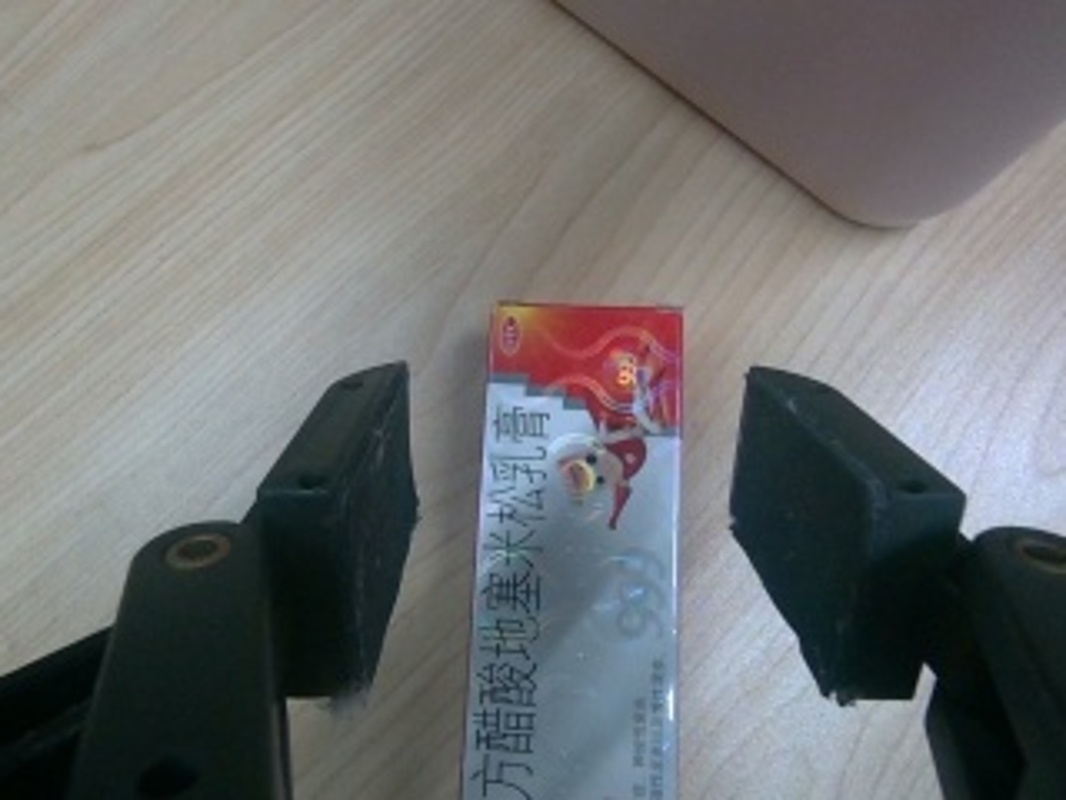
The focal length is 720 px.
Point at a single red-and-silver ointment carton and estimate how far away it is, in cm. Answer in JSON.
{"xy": [581, 565], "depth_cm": 13.6}
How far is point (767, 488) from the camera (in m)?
0.094
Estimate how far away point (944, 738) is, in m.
0.069
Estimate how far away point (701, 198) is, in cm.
17.6
